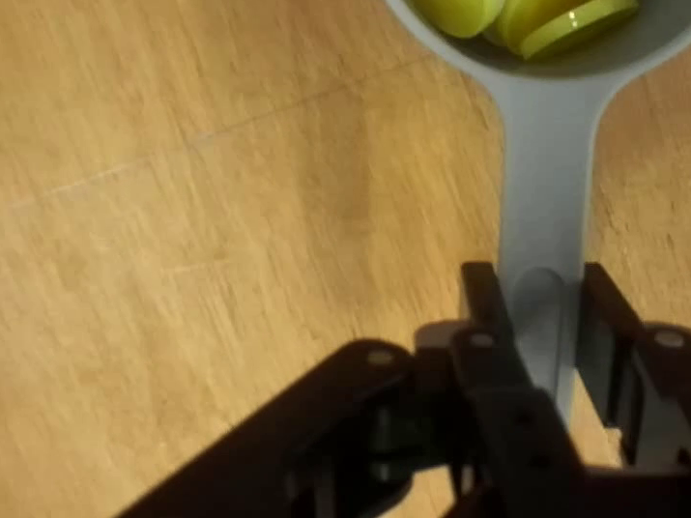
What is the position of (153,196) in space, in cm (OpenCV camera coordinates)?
(-5.7, -1.9, 21.6)

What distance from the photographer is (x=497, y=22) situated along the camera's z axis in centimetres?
16.4

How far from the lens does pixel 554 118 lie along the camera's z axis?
14.1 cm

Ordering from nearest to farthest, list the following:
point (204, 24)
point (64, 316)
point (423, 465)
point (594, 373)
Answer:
point (423, 465) → point (594, 373) → point (204, 24) → point (64, 316)

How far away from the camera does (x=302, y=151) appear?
0.688 feet

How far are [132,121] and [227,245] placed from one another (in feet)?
0.149

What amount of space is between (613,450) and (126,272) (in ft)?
0.540

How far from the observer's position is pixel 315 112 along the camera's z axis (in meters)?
0.207

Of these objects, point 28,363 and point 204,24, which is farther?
point 28,363

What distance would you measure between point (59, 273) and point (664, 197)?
185mm

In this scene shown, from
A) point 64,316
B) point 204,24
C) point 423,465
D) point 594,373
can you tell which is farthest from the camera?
point 64,316

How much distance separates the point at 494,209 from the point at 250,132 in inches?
2.98

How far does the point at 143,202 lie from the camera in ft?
0.710

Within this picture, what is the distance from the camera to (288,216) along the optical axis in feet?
0.705

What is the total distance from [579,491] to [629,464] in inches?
2.11

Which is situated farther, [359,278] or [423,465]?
[359,278]

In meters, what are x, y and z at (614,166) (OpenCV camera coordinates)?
(0.080, -0.028, 0.205)

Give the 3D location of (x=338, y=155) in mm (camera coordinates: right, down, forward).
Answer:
(-2, -31, 209)

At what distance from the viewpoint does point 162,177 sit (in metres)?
0.214

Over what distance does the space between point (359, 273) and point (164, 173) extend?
6.5 cm

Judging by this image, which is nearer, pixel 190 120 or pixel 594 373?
pixel 594 373

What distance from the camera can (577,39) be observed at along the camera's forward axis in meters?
0.156

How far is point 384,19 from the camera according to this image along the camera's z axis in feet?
0.652
